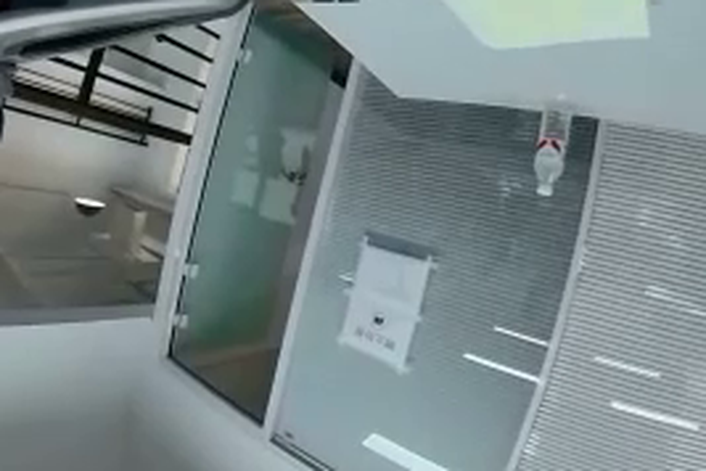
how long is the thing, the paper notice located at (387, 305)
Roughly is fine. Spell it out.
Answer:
Forty-five centimetres.
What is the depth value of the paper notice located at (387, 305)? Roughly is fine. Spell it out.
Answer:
One hundred fifty-eight centimetres.
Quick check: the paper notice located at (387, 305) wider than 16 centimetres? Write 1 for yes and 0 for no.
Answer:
1
